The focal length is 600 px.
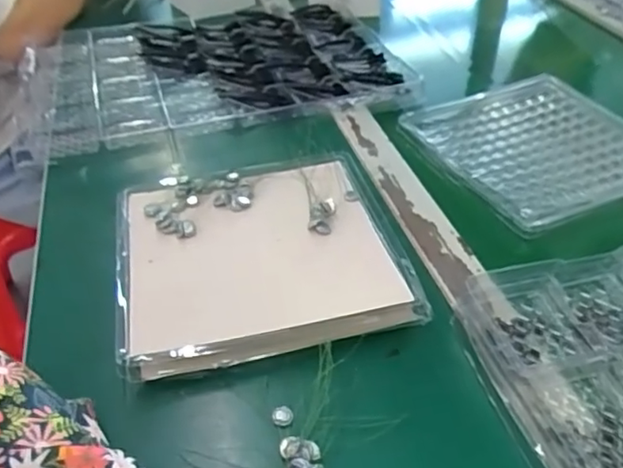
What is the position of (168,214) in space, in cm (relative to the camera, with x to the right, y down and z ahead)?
(-11.8, -1.6, 49.5)

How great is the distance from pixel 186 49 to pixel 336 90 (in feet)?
0.769

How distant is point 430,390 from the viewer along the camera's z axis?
38.3cm

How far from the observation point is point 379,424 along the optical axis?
36.3 cm

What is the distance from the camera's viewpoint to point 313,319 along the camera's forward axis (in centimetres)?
39.4

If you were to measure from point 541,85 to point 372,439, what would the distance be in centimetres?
52.5

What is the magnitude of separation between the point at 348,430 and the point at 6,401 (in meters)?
0.189

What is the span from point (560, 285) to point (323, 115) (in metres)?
0.336

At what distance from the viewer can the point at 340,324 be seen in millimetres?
399

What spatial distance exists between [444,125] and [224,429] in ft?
1.418

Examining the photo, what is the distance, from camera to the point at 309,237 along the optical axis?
1.557ft

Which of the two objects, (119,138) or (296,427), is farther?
(119,138)

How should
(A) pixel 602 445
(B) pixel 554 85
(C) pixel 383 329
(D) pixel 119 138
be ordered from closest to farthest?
1. (A) pixel 602 445
2. (C) pixel 383 329
3. (D) pixel 119 138
4. (B) pixel 554 85

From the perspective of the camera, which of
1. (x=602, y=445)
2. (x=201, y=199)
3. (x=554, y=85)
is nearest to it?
(x=602, y=445)

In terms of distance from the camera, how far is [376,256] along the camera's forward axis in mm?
454

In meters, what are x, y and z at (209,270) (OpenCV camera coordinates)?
(-0.078, 0.028, 0.459)

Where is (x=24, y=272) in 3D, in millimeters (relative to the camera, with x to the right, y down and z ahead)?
(-725, 96, 1507)

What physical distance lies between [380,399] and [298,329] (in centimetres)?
6.9

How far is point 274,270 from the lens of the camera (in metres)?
0.455

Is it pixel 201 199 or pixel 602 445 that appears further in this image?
pixel 201 199

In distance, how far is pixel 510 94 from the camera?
28.65 inches

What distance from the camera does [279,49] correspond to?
793mm

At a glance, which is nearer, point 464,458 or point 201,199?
point 464,458
